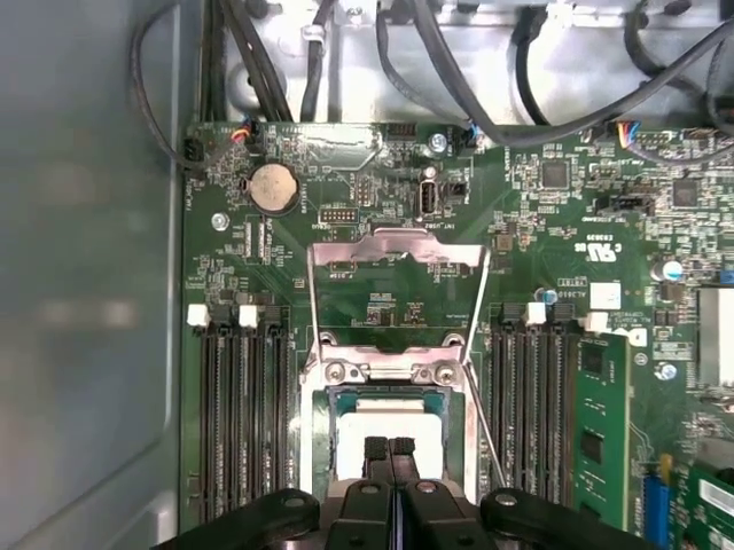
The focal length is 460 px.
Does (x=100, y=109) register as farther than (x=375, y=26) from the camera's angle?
No

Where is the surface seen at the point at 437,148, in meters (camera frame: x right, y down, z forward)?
(0.032, -0.058, 0.199)

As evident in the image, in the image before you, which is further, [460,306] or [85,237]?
[460,306]

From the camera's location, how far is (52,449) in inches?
4.73

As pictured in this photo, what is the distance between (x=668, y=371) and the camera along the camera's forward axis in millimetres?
195

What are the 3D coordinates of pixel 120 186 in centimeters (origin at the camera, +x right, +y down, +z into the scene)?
(-8.2, -3.2, 15.3)

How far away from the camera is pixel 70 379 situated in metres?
0.127

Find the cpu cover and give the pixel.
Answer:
[396,241]

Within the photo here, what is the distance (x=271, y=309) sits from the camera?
0.186 m

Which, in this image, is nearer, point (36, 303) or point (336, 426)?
point (36, 303)

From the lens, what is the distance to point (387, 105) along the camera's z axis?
0.213 m

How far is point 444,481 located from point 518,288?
10.3 cm

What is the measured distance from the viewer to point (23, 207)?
107 millimetres

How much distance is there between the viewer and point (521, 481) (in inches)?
7.64

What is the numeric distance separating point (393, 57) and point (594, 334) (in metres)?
0.152

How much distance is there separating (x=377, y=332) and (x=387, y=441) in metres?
0.054

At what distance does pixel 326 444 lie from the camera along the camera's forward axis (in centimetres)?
19.4

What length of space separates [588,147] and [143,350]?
20.3 centimetres
